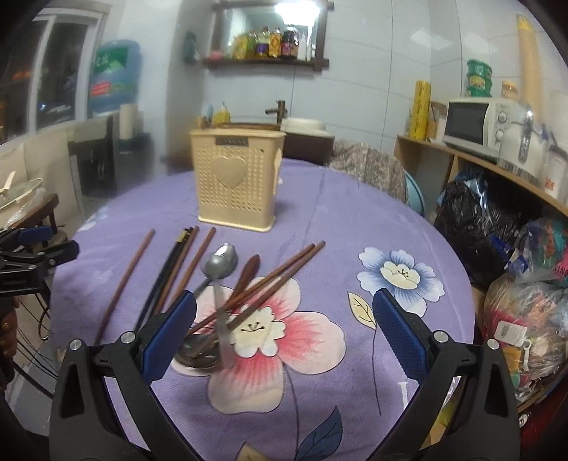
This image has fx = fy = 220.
**Question:** Which is the more faraway one, pixel (276, 372) or pixel (235, 209)? Tell me briefly.
**Answer:** Depth comparison of pixel (276, 372) and pixel (235, 209): the farther is pixel (235, 209).

**Question:** I'd like the distance from the camera to pixel (307, 138). (Unit: centimeters) Tell me briefly.
**Answer:** From where the picture was taken, pixel (307, 138) is about 80.5 centimetres away.

**Question:** whether pixel (443, 202) is farther from the viewer than pixel (357, 61)
**Answer:** No

**Question:** Is pixel (212, 66) nearer the camera than pixel (387, 384), or is it the reverse? Tell me briefly.
**Answer:** Between pixel (212, 66) and pixel (387, 384), the one more in the foreground is pixel (387, 384).

**Question:** Please compute the straight-line distance between pixel (357, 61) and pixel (276, 372). (Unit: centimeters) Tell me briefly.
**Answer:** The real-world distance between pixel (357, 61) and pixel (276, 372) is approximately 147.7 centimetres.

**Question:** Distance between pixel (307, 138) and pixel (235, 209) please
(Unit: centimeters) Tell me briefly.
**Answer:** The distance of pixel (307, 138) from pixel (235, 209) is about 58.8 centimetres.

